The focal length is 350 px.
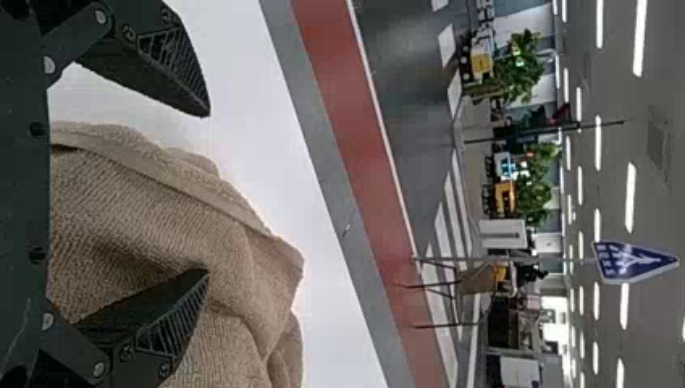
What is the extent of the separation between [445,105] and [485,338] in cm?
489.0

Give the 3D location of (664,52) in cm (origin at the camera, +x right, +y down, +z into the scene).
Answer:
(383.8, -166.9, 413.6)

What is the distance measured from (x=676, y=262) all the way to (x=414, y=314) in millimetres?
2069

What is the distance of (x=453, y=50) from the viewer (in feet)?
24.568

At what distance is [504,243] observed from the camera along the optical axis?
283.11 inches

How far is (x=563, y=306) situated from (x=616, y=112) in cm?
453.6

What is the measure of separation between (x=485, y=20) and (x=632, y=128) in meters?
8.121

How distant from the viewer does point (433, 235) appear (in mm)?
4411

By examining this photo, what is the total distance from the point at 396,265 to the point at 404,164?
3.555ft

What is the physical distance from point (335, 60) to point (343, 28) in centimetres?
35.3

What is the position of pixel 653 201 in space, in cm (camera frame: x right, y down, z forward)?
(427.1, 12.0, 475.7)

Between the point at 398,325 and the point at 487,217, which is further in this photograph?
the point at 487,217

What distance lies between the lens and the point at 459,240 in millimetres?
5953

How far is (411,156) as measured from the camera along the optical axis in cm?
384.6

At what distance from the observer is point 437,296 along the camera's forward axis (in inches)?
168.35

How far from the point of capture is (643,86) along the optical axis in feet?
15.788

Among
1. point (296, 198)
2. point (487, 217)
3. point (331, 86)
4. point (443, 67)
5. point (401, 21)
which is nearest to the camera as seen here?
point (296, 198)

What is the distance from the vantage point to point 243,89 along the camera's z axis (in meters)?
0.350

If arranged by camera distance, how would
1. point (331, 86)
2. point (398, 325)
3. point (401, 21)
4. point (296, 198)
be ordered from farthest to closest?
point (401, 21), point (398, 325), point (331, 86), point (296, 198)

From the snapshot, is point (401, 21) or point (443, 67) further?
point (443, 67)

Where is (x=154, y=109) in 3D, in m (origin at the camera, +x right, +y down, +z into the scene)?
(-0.143, -0.064, 0.265)

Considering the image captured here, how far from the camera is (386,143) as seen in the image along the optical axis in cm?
315.8
